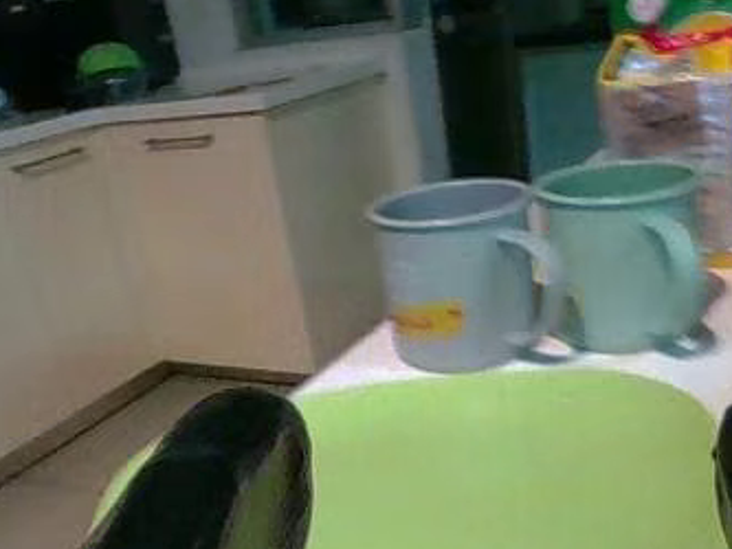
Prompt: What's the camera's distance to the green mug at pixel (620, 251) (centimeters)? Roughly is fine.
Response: Depth: 41 centimeters.

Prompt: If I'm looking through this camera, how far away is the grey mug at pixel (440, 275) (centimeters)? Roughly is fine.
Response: That's 42 centimeters.

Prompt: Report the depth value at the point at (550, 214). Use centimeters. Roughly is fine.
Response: The depth is 43 centimeters.

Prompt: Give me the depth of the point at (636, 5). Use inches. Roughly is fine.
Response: Close to 23 inches.

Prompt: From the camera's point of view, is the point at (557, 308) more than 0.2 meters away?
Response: Yep

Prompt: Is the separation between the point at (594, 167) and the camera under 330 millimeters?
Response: Nope

